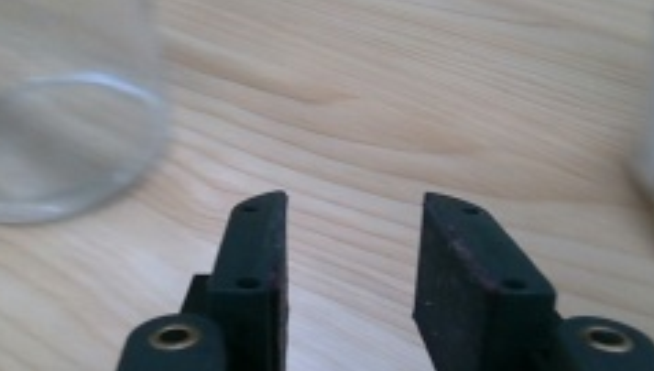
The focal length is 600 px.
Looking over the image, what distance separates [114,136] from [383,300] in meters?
0.09

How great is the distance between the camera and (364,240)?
17.2 cm

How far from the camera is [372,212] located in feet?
0.59

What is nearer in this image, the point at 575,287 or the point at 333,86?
the point at 575,287

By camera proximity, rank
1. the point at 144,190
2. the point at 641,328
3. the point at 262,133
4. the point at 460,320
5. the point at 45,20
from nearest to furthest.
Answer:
the point at 460,320 → the point at 45,20 → the point at 641,328 → the point at 144,190 → the point at 262,133

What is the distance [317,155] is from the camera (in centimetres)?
19.8

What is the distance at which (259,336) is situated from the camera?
0.08 meters

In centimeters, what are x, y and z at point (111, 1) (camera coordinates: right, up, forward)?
(-5.3, 4.5, 14.6)

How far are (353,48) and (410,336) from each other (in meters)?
0.14

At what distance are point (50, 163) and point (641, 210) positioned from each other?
0.17m

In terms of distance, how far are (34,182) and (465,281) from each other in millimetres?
125

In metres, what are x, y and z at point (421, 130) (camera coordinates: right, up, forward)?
(0.033, 0.019, 0.211)

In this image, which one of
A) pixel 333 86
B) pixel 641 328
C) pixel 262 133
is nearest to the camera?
pixel 641 328

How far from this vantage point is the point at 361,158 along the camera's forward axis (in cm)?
19.8

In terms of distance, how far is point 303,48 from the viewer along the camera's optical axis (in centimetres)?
24.6

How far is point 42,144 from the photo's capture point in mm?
151

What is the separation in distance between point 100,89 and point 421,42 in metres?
0.14

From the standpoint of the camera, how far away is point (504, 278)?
78 mm

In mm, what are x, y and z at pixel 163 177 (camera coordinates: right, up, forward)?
(-52, 2, 187)

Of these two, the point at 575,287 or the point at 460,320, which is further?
the point at 575,287

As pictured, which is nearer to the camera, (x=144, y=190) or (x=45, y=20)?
(x=45, y=20)

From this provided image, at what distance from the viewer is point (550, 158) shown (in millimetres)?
204

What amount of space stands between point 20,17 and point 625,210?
6.90 inches
